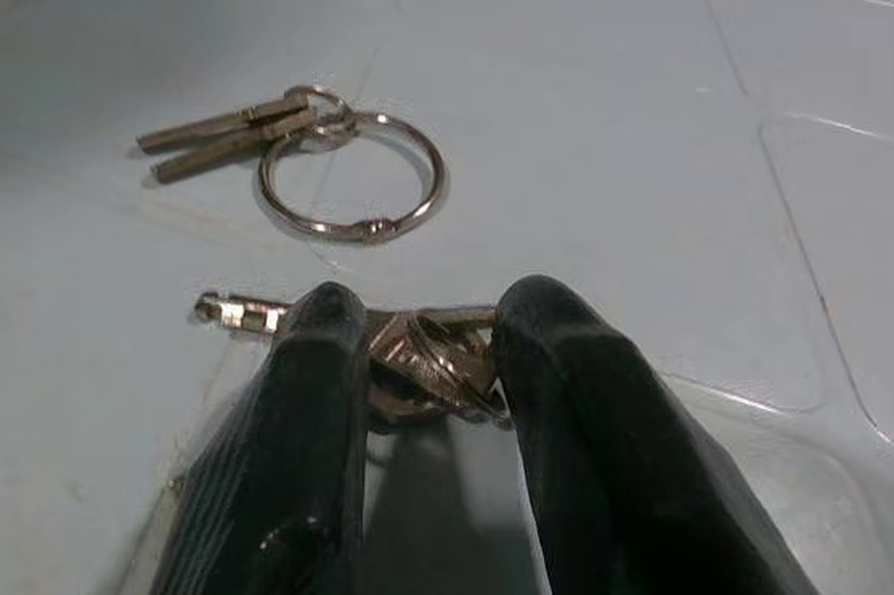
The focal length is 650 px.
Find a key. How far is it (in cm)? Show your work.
Location: (166, 140)
Opposite edges: (140, 147), (307, 100)
Apparent span = sqrt((307 - 140)^2 + (147 - 100)^2) = 173 px
Actual span: about 4.1 cm
Depth = focal length * actual span / apparent span = 650 * 4.1 / 173 = 15.4 cm
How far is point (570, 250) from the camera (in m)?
0.141
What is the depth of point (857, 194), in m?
0.168
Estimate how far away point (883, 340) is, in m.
0.133
